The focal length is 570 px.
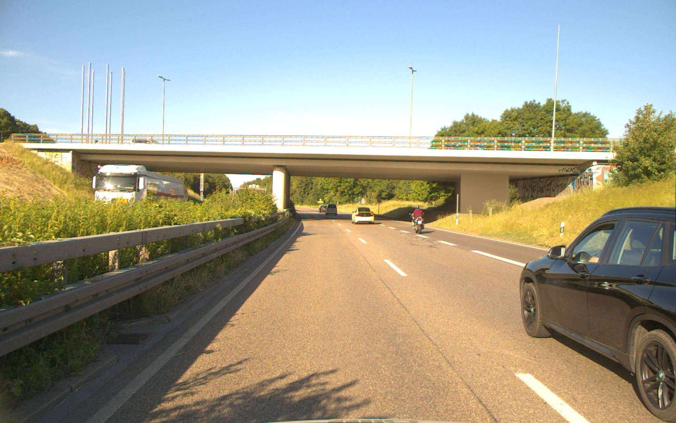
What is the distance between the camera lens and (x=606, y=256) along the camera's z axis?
523 centimetres

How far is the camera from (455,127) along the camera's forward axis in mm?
79733

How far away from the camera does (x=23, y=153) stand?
207ft

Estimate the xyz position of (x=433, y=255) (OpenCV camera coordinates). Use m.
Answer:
(2.88, 1.45, 18.09)

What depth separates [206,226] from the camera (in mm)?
11923

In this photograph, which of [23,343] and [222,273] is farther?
[222,273]

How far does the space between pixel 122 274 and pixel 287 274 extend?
22.2 ft

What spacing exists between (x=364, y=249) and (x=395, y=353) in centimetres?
1446

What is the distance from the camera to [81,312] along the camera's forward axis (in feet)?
17.4

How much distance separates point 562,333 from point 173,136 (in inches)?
2234

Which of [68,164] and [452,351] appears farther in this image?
[68,164]

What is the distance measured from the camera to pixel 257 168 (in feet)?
224

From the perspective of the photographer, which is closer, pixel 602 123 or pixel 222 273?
pixel 222 273

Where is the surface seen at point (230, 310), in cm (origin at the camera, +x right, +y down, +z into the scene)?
(-167, 144, 840)

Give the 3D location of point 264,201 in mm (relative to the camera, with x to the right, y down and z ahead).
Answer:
(-3972, -314, 28724)

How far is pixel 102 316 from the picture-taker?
648cm

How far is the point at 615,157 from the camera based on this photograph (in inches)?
1619

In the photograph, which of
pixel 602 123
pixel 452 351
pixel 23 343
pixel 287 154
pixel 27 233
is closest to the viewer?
pixel 23 343

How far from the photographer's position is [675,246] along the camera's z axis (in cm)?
436

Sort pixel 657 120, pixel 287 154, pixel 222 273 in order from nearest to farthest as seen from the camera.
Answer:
pixel 222 273
pixel 657 120
pixel 287 154

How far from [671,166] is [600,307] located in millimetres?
39340

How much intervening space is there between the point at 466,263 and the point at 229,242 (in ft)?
20.9

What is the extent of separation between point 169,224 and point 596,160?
42.0m
